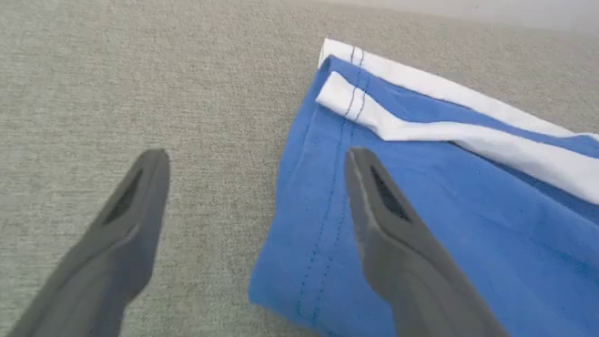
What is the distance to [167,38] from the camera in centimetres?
23.4

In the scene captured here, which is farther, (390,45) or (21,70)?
(390,45)

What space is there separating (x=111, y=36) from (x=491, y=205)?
19.7 cm

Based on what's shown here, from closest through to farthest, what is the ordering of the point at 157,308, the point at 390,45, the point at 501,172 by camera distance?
the point at 157,308 → the point at 501,172 → the point at 390,45

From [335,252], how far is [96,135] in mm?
108

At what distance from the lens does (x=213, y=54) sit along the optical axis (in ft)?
0.77

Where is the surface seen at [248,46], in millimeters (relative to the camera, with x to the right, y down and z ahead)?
(-30, -68, 246)

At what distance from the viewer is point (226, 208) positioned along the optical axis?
17.3cm

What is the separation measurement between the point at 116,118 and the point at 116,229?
11.7 centimetres

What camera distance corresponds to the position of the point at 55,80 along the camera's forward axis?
0.636ft

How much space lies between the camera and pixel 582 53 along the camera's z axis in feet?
1.16

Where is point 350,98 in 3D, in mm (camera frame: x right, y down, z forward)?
(23, -31, 199)

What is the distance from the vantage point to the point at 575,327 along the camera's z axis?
0.15 meters

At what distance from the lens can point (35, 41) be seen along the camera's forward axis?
8.21 inches

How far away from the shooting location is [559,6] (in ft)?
1.56

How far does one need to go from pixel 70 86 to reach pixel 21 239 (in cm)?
7.8

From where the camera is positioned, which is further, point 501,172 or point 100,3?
point 100,3

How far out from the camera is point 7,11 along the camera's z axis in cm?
22.0

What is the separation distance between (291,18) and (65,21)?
5.29 inches

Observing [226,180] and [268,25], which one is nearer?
[226,180]

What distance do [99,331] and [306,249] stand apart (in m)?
0.09

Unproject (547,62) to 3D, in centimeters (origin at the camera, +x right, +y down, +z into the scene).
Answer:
(18.0, -7.7, 32.6)

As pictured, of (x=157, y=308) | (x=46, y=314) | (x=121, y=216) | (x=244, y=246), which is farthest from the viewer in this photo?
(x=244, y=246)
